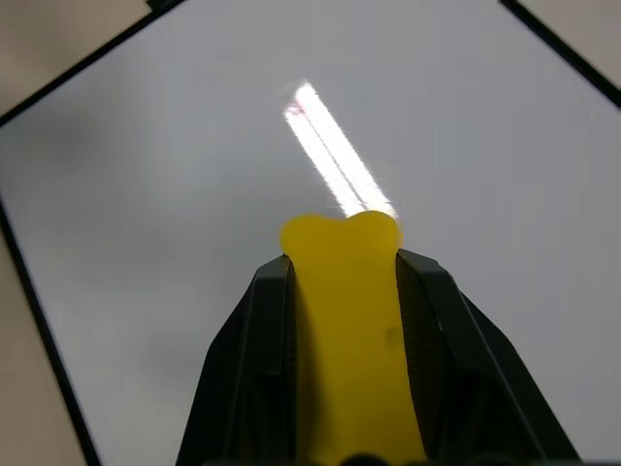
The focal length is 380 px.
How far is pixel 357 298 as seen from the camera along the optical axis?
0.094 m

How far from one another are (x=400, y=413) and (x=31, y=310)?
12.6 centimetres

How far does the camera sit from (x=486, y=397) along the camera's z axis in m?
0.061

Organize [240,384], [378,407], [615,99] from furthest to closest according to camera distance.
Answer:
1. [615,99]
2. [378,407]
3. [240,384]

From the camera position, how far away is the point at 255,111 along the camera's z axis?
5.52 inches

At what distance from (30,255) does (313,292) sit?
0.361 ft

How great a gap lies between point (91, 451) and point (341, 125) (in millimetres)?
132

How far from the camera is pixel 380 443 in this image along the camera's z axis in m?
0.083

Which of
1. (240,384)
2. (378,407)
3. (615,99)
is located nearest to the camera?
(240,384)

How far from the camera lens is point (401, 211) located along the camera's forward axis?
124 mm

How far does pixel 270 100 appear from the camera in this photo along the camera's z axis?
140mm

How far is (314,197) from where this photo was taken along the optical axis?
13.0 cm

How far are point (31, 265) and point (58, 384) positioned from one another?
0.044 metres

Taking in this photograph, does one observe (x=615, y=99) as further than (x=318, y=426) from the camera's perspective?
Yes

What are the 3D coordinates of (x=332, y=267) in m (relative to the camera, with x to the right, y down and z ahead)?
(0.007, 0.009, 0.097)

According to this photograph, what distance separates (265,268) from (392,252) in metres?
0.033

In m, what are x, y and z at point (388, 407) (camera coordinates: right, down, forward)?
(0.019, 0.039, 0.085)

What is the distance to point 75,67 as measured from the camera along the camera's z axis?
156 millimetres

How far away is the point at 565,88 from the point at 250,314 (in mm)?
128

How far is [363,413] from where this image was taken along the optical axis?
0.085 metres

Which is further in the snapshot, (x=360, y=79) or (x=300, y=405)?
(x=360, y=79)

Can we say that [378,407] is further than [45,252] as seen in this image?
No

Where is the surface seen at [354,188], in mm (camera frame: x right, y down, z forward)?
(16, -15, 128)
